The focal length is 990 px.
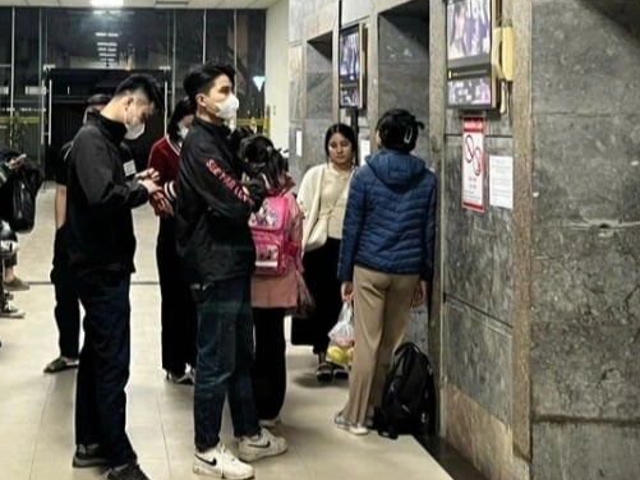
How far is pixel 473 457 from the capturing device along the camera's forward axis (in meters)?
4.26

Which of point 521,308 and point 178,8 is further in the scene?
point 178,8

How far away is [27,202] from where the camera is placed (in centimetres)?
594

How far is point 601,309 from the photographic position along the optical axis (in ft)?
11.8

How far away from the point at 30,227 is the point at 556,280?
3567mm

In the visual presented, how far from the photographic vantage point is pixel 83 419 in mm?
3922

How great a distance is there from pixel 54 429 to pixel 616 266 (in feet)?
8.11

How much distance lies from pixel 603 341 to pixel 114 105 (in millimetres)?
1955

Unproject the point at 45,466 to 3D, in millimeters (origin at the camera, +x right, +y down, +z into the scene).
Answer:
(-1103, 916, 3895)

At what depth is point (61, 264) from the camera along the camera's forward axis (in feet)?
16.6

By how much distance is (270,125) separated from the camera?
16.4m

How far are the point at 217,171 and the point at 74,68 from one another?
45.4ft

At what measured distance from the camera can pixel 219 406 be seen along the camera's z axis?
396 centimetres

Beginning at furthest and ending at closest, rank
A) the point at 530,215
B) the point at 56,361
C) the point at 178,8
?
the point at 178,8 → the point at 56,361 → the point at 530,215

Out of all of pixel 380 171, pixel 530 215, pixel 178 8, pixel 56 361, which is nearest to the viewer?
pixel 530 215

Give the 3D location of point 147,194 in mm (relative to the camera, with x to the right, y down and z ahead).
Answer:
(-641, -168, 3618)

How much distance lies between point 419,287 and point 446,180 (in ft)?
1.60

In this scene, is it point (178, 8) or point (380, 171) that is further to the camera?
point (178, 8)

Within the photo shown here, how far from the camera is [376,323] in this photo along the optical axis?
176 inches

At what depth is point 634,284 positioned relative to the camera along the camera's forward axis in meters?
3.62

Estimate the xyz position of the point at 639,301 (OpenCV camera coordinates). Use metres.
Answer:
(1.08, 0.21, 3.62)

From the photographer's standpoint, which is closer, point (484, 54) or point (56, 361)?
point (484, 54)

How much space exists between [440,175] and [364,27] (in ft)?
4.74
